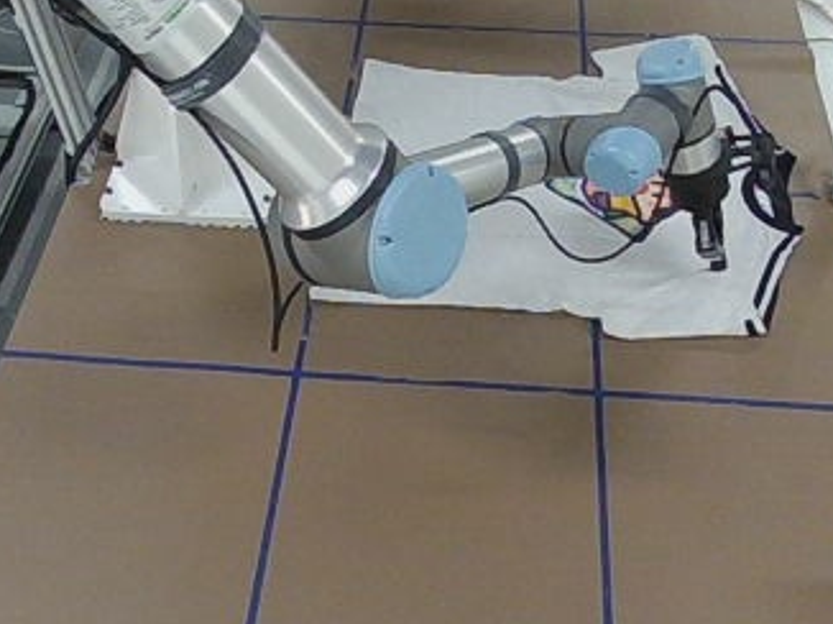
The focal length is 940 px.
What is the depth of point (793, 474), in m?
1.172
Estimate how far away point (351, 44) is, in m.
1.684
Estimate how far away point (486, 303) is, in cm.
132.9
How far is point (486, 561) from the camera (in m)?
1.099
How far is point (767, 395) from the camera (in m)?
1.239
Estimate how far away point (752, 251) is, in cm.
138.3
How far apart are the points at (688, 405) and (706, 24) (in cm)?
87.1
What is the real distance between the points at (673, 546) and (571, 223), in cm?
53.2
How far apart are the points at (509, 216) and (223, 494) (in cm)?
60.3
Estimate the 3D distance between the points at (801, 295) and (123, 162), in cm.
103.3
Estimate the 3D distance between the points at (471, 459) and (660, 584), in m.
0.271
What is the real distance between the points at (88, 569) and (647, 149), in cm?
79.7
